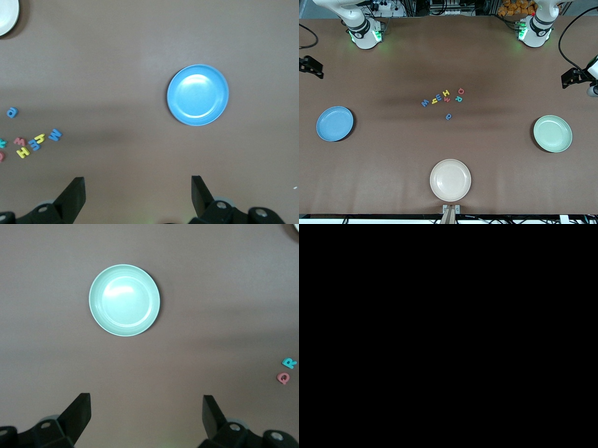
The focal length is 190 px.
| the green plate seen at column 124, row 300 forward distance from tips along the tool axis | 40.1 centimetres. |
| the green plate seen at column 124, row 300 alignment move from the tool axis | 9.1 centimetres left; 11.9 centimetres up. |
